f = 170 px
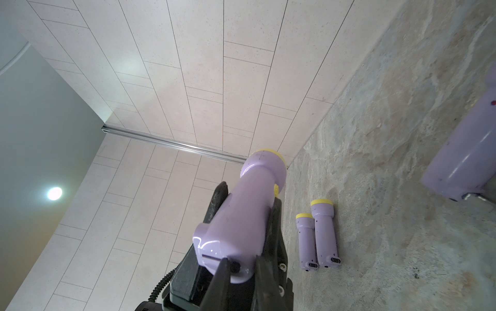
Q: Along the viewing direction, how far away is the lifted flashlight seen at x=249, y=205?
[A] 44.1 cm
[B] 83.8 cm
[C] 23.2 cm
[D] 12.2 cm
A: D
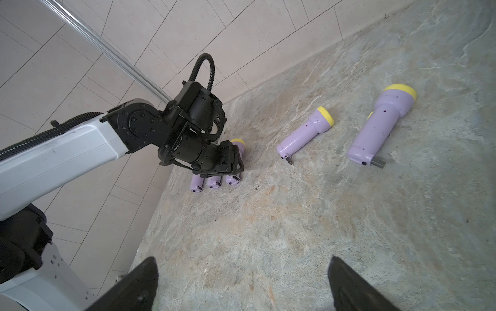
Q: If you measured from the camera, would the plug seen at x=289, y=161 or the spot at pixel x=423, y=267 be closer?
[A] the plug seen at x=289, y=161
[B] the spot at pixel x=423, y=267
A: B
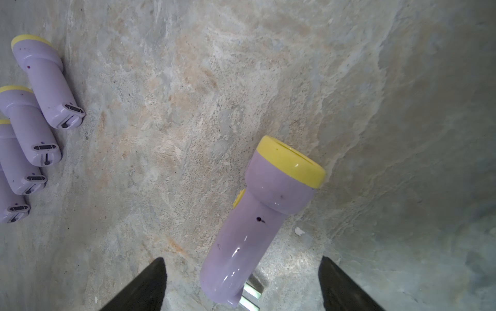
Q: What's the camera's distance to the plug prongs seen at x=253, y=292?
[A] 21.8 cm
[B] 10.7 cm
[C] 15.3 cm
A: C
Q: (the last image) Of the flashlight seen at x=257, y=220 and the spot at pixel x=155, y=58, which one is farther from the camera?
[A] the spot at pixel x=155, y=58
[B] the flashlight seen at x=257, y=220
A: A
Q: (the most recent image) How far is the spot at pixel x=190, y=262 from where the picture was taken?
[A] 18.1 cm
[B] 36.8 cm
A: A
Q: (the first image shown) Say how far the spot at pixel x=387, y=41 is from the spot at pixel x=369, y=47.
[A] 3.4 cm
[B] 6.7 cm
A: B
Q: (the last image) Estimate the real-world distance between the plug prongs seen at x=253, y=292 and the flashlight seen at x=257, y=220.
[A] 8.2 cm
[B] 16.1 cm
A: A
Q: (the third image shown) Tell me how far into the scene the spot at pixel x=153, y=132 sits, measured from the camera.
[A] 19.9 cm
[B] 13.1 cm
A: A
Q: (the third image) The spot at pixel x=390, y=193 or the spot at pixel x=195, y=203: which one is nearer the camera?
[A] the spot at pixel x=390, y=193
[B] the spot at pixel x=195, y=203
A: A
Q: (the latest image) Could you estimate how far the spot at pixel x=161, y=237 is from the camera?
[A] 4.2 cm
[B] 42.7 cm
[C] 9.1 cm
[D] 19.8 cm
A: D
